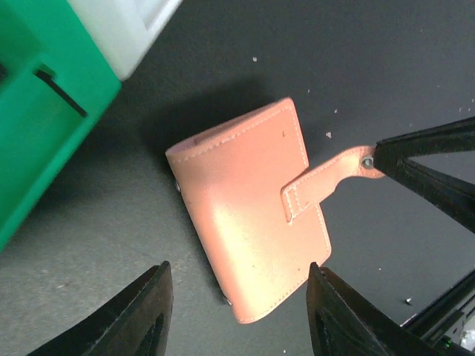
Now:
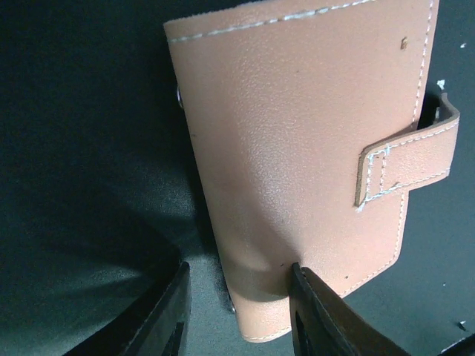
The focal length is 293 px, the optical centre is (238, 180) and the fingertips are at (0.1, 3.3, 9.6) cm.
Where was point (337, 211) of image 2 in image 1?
[278, 227]
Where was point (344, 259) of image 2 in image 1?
[292, 257]
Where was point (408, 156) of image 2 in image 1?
[308, 187]
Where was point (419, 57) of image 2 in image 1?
[295, 137]
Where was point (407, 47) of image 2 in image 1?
[286, 135]
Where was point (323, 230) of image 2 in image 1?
[273, 241]
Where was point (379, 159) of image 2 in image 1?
[291, 192]
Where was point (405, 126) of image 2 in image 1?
[301, 171]
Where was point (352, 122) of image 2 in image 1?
[270, 178]
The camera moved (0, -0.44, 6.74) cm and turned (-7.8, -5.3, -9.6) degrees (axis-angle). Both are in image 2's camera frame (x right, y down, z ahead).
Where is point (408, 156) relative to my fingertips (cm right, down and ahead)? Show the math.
Same point in image 1: (308, 187)
Lens distortion: small
Without the rotation = (308, 187) rotated by (7.8, 5.3, 9.6) degrees = (339, 161)
Disparity in x = 339 - 408 = -69 px
Pixels from centre = 339 - 238 = 101 px
Depth = (focal length * move right - pixels from centre * move ahead) / disparity = (293 * 0 - 101 * 6.74) / (-69) = (0 - 680.74) / (-69) = -680.74 / (-69) = 9.9 cm
Right of the camera = (x - centre x) * depth / focal length = (408 - 238) * 9.9 / 293 = 5.7 cm
Down from the camera = (y - centre y) * depth / focal length = (156 - 180) * 9.9 / 293 = -0.8 cm
From the fingertips = (right, down, depth) - fingertips = (5.7, -0.8, 9.9) - (0.1, 3.3, 9.6) = (5.6, -4.1, 0.3) cm
Would the fingertips close on that exact spot? no
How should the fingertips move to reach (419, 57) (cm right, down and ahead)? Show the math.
Same point in image 1: (295, 137)
Lens distortion: small
Without the rotation = (295, 137) rotated by (7.8, 5.3, 9.6) degrees = (336, 107)
Disparity in x = 336 - 419 = -83 px
Pixels from centre = 336 - 238 = 98 px
Depth = (focal length * move right - pixels from centre * move ahead) / disparity = (293 * 0 - 98 * 6.74) / (-83) = (0 - 660.52) / (-83) = -660.52 / (-83) = 8.0 cm
Right of the camera = (x - centre x) * depth / focal length = (419 - 238) * 8.0 / 293 = 4.9 cm
Down from the camera = (y - centre y) * depth / focal length = (57 - 180) * 8.0 / 293 = -3.4 cm
From the fingertips = (right, down, depth) - fingertips = (4.9, -3.4, 8.0) - (0.1, 3.3, 9.6) = (4.8, -6.7, -1.6) cm
Would the fingertips close on that exact spot? no
